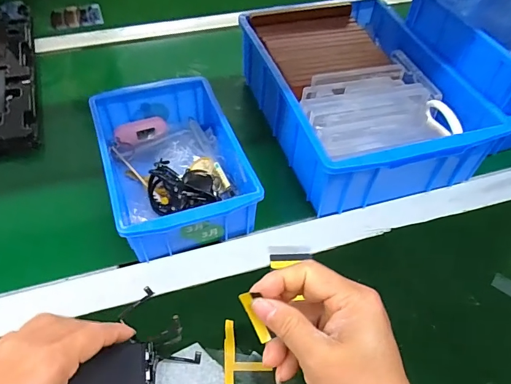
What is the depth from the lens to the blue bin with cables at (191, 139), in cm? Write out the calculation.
Edges: (159, 80), (200, 246)
Actual span across the view ≈ 18.1 cm
Span in the image = √((200 − 159)² + (246 − 80)²) = 171 px
Focal length ≈ 390 px
Distance = focal length × actual span ÷ span in the image = 390 × 18.1 ÷ 171 = 41.3 cm
